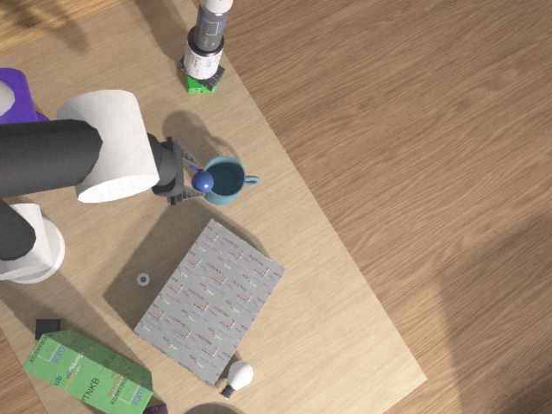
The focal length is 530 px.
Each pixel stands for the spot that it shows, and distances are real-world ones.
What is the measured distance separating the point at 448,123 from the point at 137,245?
1.558 meters

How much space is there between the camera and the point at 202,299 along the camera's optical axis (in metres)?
1.041

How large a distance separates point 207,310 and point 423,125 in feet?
4.779

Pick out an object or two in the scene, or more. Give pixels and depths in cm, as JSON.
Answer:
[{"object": "mug", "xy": [227, 179], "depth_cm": 115.7}, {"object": "box", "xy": [90, 373], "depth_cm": 73.8}, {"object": "bulb", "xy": [237, 378], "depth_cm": 103.5}]

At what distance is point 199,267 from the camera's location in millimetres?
1053

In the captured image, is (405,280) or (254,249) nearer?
(254,249)

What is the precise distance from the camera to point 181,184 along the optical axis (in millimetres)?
798

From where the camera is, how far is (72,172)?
59.2cm

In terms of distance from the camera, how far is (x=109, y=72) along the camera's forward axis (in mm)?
1148

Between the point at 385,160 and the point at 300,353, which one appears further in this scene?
the point at 385,160

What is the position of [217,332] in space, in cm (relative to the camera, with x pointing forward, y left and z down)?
(103.5, 11.6, 24.9)

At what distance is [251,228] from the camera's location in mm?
1152

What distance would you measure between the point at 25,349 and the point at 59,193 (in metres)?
0.317

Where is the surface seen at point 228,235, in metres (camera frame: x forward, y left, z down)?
(1.081, 0.098, 0.058)

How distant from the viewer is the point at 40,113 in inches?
41.79

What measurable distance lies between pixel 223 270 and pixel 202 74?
41.6 centimetres

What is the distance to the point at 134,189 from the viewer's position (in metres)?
0.683

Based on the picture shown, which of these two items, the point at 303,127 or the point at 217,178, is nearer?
the point at 217,178
